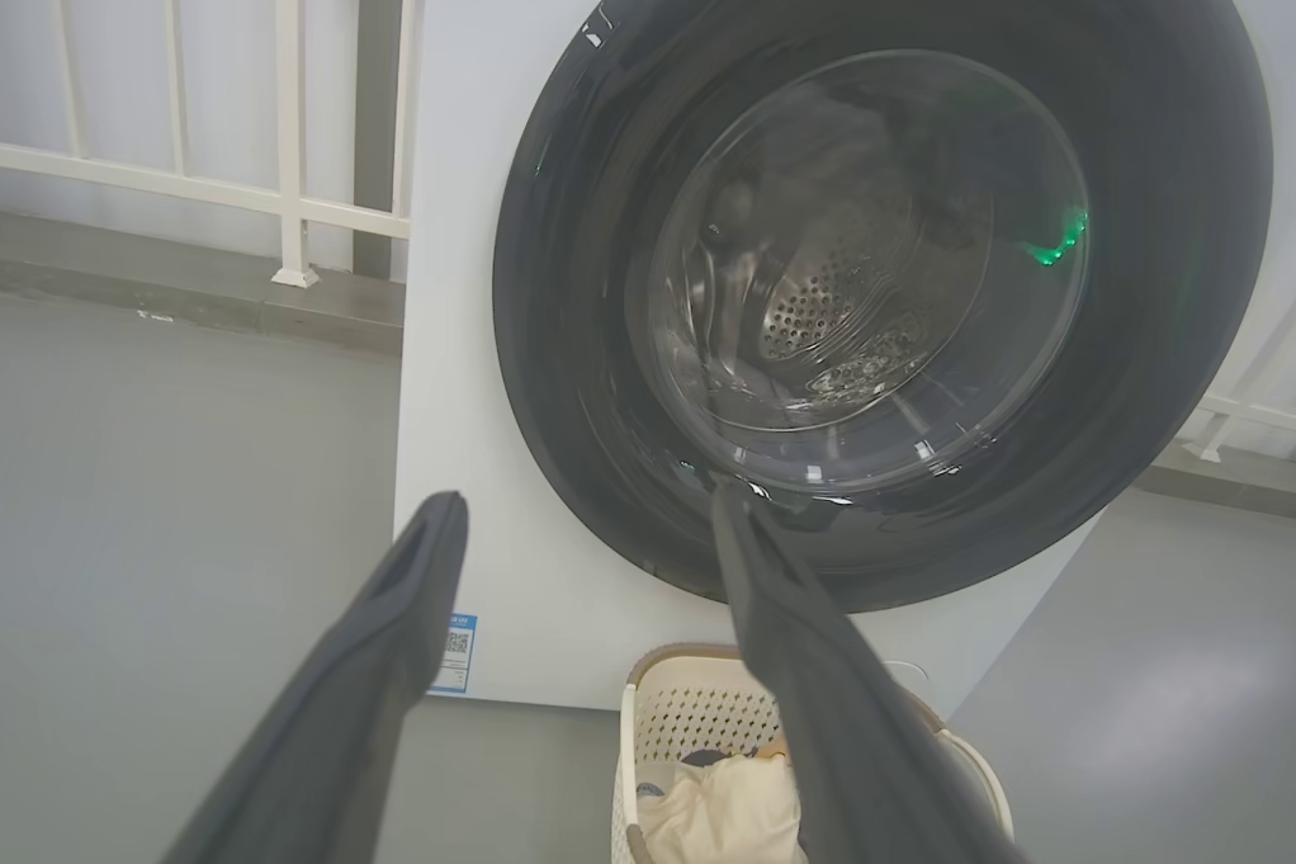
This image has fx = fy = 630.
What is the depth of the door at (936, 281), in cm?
39.2
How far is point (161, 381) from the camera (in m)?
1.001
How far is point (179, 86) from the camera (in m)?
1.076
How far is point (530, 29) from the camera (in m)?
0.332
